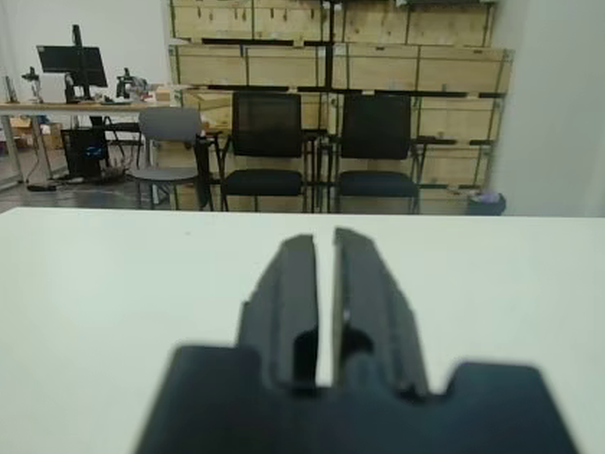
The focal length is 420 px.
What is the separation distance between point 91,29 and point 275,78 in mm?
1929

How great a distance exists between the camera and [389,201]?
288.5cm

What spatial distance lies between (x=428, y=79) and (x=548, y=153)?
3.110ft

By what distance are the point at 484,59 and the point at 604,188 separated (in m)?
1.16

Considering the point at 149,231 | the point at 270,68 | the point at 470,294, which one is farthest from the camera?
the point at 270,68

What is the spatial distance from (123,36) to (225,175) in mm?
1967

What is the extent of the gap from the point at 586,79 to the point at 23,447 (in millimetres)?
2942

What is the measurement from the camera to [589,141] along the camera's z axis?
95.52 inches

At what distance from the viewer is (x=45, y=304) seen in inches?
16.47

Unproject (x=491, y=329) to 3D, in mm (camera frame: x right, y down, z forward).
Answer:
(170, 91, 363)

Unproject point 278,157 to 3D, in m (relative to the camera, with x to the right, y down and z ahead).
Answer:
(-0.158, -0.466, 2.989)

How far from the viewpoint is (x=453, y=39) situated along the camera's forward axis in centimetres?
302.6

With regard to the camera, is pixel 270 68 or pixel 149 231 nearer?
pixel 149 231

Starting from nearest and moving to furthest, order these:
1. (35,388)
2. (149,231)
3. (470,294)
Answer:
(35,388)
(470,294)
(149,231)

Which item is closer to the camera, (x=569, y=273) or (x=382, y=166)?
(x=569, y=273)

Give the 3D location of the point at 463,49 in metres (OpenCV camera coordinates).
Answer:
(1.083, -1.188, 2.939)

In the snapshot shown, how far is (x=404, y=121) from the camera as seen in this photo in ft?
9.43

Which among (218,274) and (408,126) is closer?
(218,274)

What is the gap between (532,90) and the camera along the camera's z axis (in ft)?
8.67

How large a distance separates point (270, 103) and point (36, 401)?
106.98 inches

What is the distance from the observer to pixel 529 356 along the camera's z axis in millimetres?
326

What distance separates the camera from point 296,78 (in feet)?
10.75

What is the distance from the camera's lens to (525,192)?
280.6 centimetres
